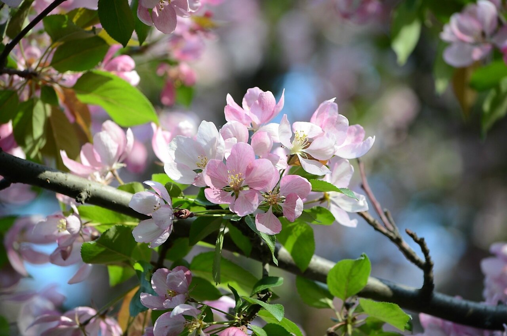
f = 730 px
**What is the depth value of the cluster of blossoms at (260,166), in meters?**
0.370

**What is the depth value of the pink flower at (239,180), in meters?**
0.374

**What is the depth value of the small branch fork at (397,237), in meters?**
0.469

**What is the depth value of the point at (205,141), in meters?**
0.378

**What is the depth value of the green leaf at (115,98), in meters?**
0.495

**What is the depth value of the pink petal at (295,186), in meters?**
0.377

